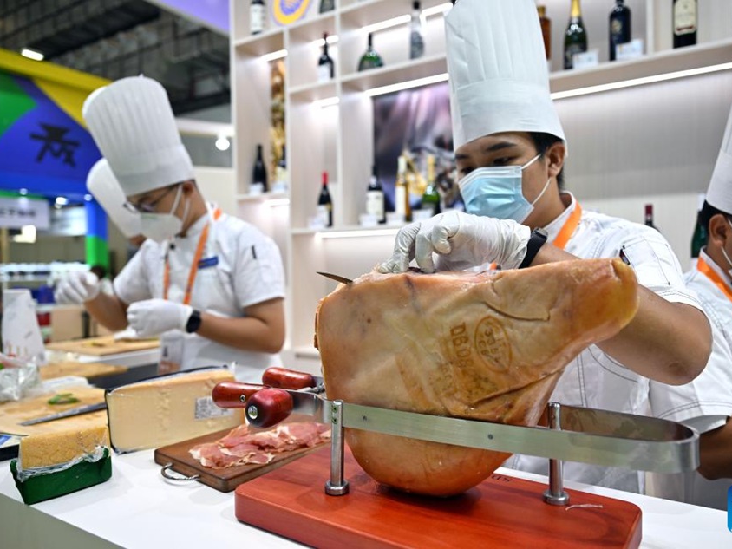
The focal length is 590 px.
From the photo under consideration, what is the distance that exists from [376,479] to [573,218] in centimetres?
96

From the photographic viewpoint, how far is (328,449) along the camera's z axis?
1286 mm

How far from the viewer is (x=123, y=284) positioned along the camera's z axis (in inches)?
125

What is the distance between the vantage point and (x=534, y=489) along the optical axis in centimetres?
104

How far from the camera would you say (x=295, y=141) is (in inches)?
161

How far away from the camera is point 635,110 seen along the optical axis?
303cm

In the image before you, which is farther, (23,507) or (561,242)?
(561,242)

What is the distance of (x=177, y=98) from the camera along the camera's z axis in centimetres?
1103

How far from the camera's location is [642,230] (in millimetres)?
1465

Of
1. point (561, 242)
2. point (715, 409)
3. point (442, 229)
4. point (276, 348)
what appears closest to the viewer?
point (442, 229)

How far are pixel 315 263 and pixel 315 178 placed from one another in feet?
2.01

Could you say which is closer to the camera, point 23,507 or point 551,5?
point 23,507

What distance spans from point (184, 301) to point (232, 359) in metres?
0.35

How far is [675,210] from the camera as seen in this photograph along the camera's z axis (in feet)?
9.68

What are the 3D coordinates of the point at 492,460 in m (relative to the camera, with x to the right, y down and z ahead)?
(0.21, 0.30, 0.95)

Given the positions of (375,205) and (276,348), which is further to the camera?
(375,205)

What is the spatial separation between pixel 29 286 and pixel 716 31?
940 cm

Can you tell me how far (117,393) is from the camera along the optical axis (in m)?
1.43

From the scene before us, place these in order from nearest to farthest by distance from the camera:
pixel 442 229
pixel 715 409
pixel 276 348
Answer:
pixel 442 229, pixel 715 409, pixel 276 348

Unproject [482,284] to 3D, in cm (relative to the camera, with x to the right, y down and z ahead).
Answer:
(18, 1, 89)

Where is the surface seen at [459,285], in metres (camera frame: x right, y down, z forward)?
(0.15, 0.02, 0.92)

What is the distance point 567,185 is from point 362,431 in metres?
2.60

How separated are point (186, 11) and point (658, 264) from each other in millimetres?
4072
